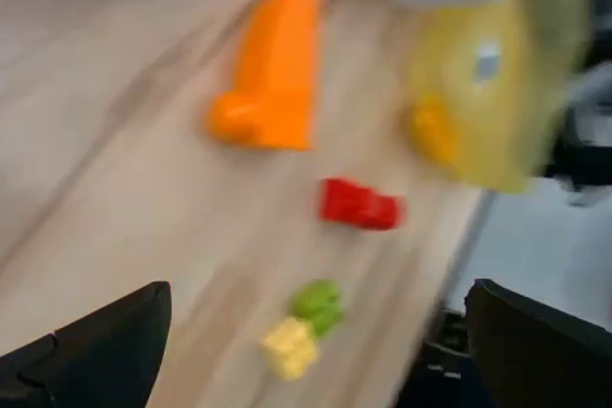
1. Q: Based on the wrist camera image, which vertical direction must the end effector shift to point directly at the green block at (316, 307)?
Down
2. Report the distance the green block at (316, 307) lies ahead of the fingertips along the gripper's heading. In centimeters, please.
~17 cm
